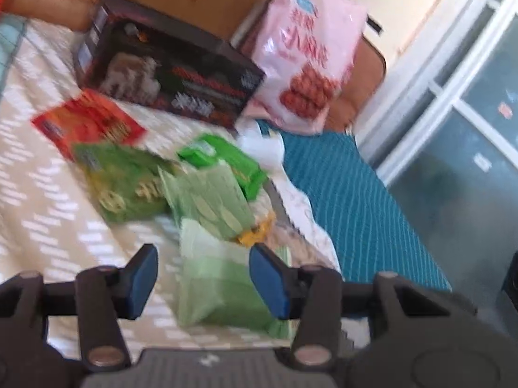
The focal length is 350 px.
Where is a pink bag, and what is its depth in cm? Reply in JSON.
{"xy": [308, 35], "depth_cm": 45.8}
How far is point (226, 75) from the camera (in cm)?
37.9
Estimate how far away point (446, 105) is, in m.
0.606
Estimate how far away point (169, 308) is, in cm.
18.6
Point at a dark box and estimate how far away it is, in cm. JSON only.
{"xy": [144, 56], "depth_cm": 32.4}
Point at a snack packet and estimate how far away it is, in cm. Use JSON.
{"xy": [209, 150], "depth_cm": 32.1}
